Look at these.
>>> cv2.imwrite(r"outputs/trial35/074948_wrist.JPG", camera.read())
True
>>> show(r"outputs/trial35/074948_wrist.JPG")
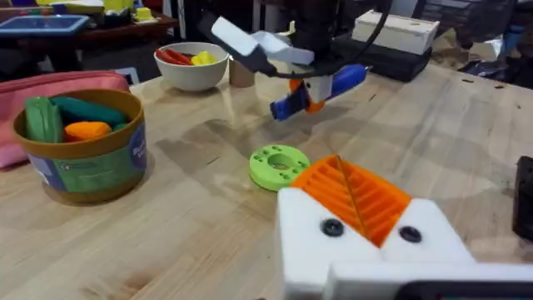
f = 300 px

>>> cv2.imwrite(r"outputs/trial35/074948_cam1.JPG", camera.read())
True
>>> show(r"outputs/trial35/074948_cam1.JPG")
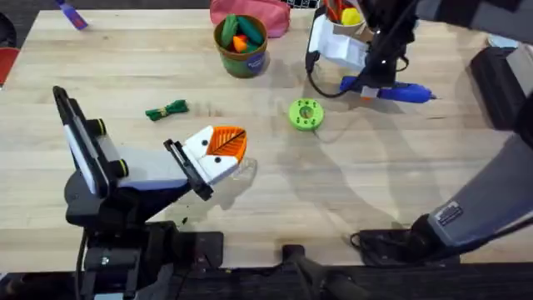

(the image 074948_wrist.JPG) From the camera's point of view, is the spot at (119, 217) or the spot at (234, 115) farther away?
spot at (234, 115)
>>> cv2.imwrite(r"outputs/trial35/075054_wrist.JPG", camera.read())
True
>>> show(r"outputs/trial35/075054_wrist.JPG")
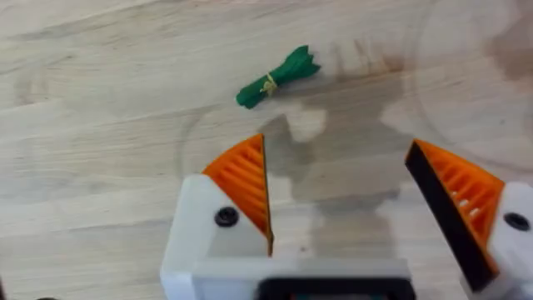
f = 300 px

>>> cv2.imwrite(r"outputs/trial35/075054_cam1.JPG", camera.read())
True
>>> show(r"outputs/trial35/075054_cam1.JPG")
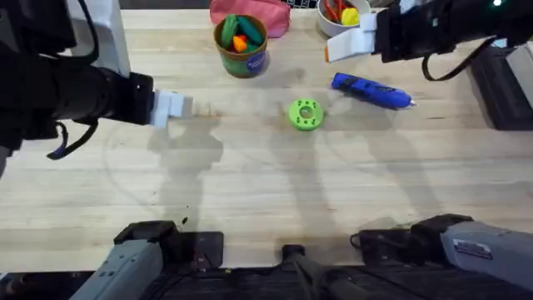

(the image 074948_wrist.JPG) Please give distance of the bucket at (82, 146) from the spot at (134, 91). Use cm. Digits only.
35.1
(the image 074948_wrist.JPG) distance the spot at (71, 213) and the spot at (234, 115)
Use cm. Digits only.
31.2
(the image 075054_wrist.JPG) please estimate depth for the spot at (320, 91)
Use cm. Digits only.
28.5
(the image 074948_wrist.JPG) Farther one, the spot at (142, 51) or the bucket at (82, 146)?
spot at (142, 51)
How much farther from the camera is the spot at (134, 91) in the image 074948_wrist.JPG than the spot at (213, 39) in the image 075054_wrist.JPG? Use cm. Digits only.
34.0
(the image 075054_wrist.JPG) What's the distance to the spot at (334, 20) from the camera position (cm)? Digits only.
28.1
